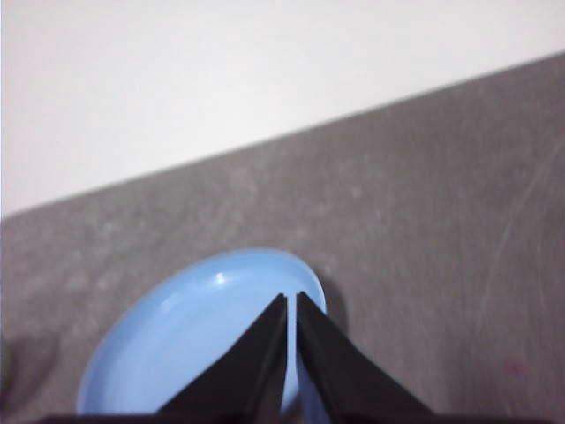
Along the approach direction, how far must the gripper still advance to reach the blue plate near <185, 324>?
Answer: ~19.1cm
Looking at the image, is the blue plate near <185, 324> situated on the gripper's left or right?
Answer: Left
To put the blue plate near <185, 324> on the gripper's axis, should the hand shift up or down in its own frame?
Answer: Down
